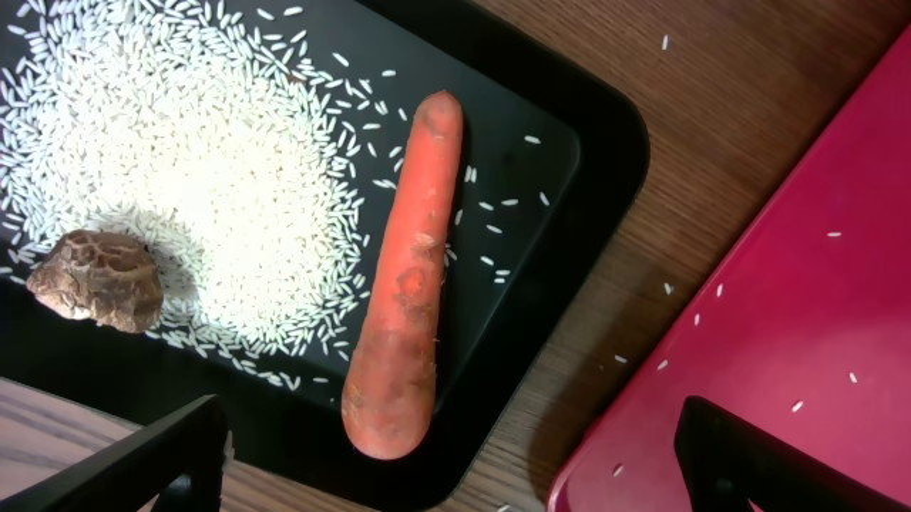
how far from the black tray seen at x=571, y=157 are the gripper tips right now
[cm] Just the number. 13.7
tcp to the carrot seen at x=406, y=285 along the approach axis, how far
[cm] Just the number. 8.8
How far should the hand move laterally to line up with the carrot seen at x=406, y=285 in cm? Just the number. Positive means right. -1.9
